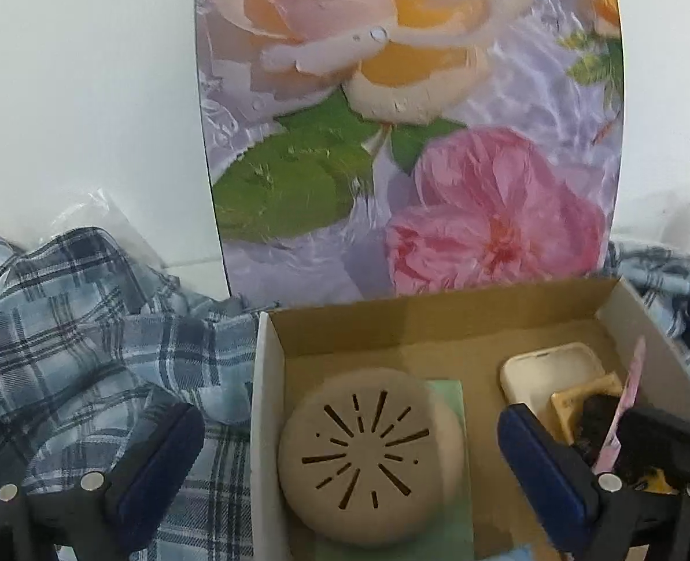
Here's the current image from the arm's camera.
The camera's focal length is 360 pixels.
Can you tell how far point x=198, y=362 is from the camera? In inches, please. I'd estimate 7.0 in.
If you measured straight from point x=198, y=362 to point x=451, y=544 with a ruler, what would you get? In inches, please. It's about 6.1 in.
What's the depth to point x=553, y=176? In inches, please. Estimated at 8.1 in.
